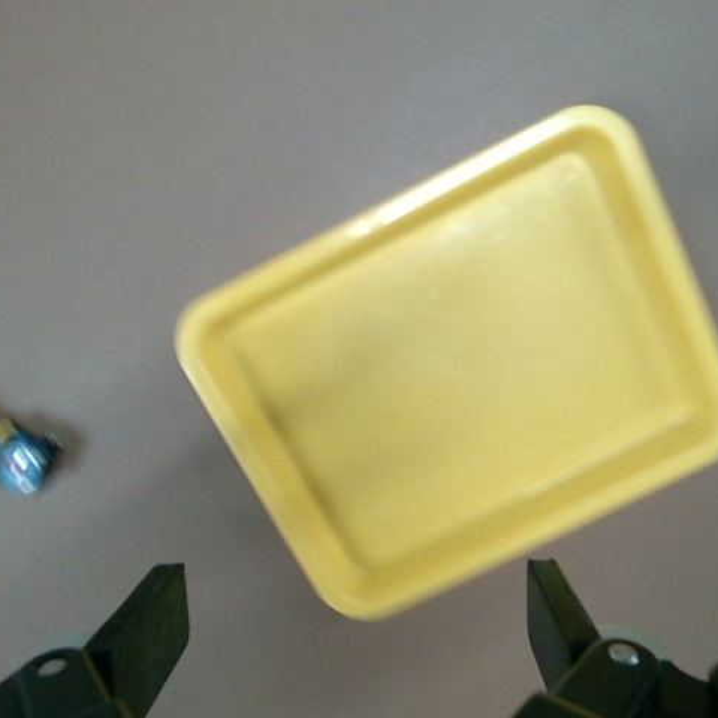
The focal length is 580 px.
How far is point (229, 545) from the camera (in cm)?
44.9
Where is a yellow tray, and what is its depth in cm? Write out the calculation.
Pixel: (467, 361)
Edges: (250, 480), (689, 261)
Apparent span = sqrt((689 - 250)^2 + (480 - 261)^2) = 491 px
Physical span: about 33.6 cm
Distance from the camera = focal length * physical span / apparent span = 580 * 33.6 / 491 = 39.7 cm
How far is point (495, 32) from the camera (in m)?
0.374
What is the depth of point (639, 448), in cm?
43.0
